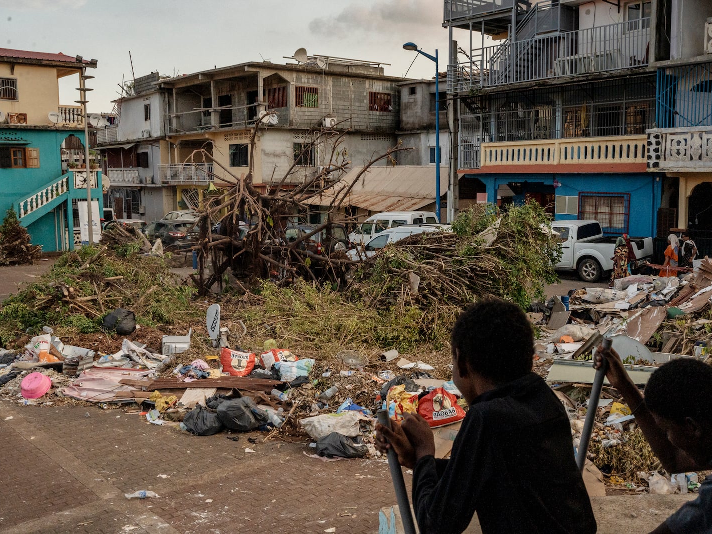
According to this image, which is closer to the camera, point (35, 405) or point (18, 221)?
point (35, 405)

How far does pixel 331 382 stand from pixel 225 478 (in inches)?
93.2

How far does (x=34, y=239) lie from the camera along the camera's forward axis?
30.8 metres

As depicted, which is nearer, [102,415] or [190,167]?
[102,415]

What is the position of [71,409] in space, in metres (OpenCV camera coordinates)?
(-3.49, 1.75, 8.71)

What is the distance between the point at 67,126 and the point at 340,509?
29.8 m

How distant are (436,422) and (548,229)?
23.7ft

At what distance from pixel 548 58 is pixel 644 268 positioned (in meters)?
10.5

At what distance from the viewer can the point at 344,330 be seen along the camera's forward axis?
1050 centimetres

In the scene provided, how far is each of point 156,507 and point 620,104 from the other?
2164cm

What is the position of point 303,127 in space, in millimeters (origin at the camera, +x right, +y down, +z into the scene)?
(-2674, -7088, 35898)

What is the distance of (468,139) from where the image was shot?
27.9 meters

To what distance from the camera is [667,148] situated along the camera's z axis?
20.0 meters

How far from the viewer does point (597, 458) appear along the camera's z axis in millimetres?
6290

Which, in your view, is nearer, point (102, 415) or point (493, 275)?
point (102, 415)

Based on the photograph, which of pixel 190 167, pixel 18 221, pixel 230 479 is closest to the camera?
pixel 230 479

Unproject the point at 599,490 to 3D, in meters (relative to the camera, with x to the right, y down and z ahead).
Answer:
(1.77, 1.62, 5.09)

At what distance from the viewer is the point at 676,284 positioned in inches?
509

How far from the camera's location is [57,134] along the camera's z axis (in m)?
31.4

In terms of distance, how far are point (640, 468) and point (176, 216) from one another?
29.3 meters

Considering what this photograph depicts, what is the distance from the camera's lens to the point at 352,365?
9.44 meters

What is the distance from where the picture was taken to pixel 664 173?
69.0 ft

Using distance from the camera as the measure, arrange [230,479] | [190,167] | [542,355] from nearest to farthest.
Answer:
[230,479] < [542,355] < [190,167]
